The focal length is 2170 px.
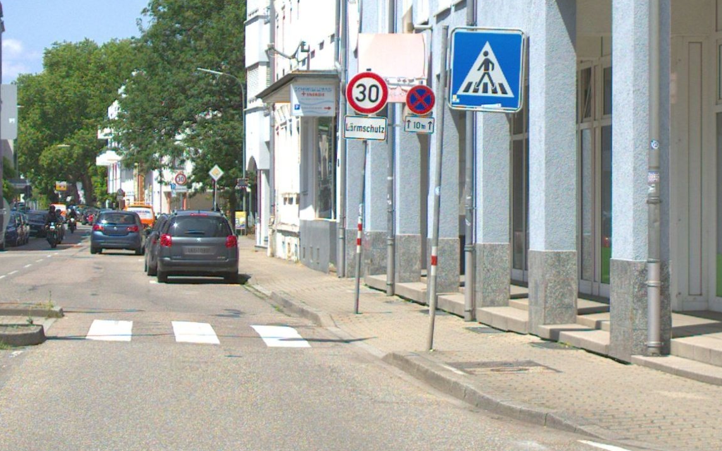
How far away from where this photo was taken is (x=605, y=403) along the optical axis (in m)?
16.6

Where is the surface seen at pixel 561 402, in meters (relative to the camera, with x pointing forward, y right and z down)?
(16.73, 1.54, 1.36)

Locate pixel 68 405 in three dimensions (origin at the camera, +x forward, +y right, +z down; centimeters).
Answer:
(1670, -226, 139)

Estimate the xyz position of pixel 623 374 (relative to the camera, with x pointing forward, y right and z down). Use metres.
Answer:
(19.18, 2.30, 1.31)

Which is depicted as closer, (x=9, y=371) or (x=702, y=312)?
(x=9, y=371)

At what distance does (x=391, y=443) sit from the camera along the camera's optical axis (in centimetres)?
1447

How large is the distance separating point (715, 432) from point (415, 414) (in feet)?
8.67

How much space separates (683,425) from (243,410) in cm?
343

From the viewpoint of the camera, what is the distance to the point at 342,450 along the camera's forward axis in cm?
1402

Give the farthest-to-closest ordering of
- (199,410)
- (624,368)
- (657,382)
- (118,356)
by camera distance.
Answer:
(118,356) > (624,368) > (657,382) > (199,410)

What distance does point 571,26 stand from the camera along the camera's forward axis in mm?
23555

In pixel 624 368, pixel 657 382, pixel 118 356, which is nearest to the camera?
pixel 657 382

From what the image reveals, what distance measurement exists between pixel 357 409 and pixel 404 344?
8841mm

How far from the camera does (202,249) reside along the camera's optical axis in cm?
4421

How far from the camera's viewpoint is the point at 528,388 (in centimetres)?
1774

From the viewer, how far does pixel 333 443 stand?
48.0ft

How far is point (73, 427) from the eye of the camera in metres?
15.2

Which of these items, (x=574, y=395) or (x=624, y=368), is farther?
(x=624, y=368)

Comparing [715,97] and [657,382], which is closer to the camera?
[657,382]

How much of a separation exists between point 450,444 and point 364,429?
1.14 meters

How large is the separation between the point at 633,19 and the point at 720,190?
2.11 meters

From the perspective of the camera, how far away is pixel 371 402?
692 inches

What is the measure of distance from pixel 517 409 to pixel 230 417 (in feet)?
7.20
